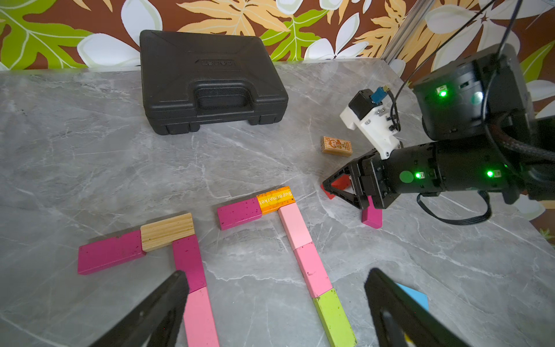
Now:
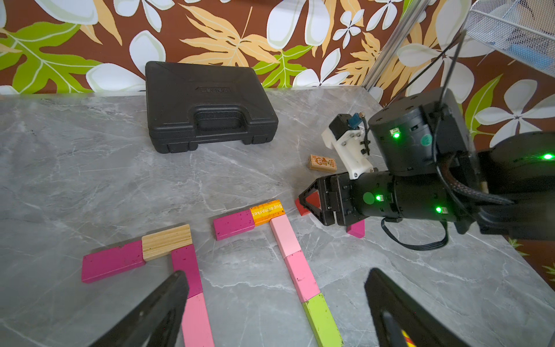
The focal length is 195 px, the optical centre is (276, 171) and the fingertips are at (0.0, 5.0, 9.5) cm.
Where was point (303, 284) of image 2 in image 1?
[314, 279]
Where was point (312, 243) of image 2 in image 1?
[324, 233]
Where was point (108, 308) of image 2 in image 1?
[108, 300]
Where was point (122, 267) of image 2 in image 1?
[120, 259]
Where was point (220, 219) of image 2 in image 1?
[224, 208]
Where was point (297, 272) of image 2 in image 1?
[307, 266]
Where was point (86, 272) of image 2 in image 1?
[82, 264]
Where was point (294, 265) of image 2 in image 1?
[304, 258]
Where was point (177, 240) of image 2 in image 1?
[178, 230]
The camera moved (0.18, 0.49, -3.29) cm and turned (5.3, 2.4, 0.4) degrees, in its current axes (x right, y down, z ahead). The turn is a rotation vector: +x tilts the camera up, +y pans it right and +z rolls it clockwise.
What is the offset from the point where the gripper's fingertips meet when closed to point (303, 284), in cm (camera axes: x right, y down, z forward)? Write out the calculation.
Match in image 1: (314, 279)
Lens distortion: small
With the camera's turn undone = (314, 279) rotated by (-5.3, -2.4, -0.4) degrees = (308, 303)
Shift in y = 303 − 284 = 19 px
Pixels from centre = 303 − 171 = 132 px
Depth = (focal length × move down − pixels from centre × move ahead) / shift = (195 × 0.49 − 132 × (-3.29)) / 19 = (95.55 − (-434.28)) / 19 = 529.83 / 19 = 27.9 cm
Right of the camera ≈ 3.9 cm
Down from the camera ≈ 15.2 cm
Offset = (right, down, depth) − fingertips = (3.9, 15.2, 27.9) − (0.0, 5.0, 9.5) = (3.9, 10.2, 18.4) cm
If I closed now, would that point be between the fingertips? no
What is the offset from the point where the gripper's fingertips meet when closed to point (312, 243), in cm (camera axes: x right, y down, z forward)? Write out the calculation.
Match in image 1: (324, 233)
Lens distortion: small
With the camera's turn undone = (324, 233) rotated by (-5.3, -2.4, -0.4) degrees = (317, 252)
Shift in y = 252 − 243 = 9 px, too small to triangulate
Depth ≈ 33.7 cm
Right of the camera ≈ 6.3 cm
Down from the camera ≈ 11.6 cm
Offset = (right, down, depth) − fingertips = (6.3, 11.6, 33.7) − (0.0, 5.0, 9.5) = (6.3, 6.6, 24.2) cm
If I closed now, would that point be between the fingertips? no
